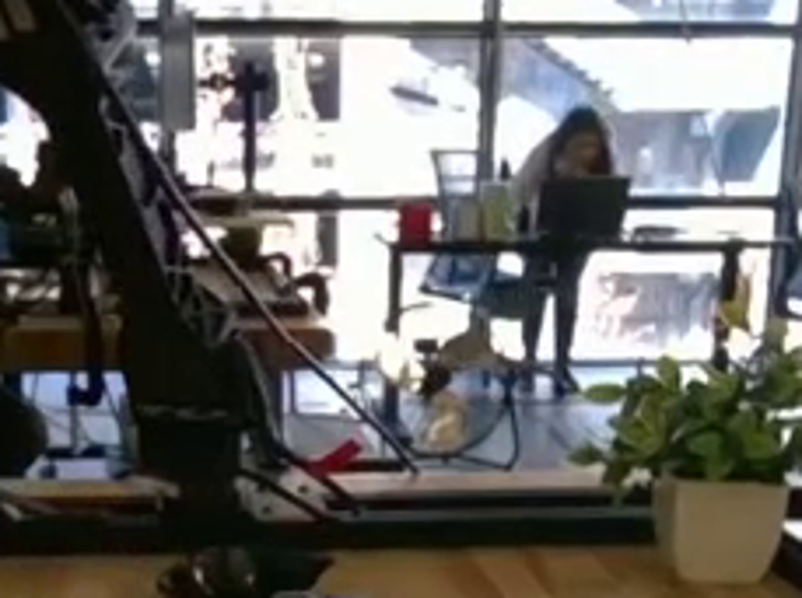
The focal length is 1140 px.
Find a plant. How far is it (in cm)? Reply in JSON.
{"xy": [744, 421], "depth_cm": 66.7}
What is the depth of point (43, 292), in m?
1.845
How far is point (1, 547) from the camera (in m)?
0.771
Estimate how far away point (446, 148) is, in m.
4.393
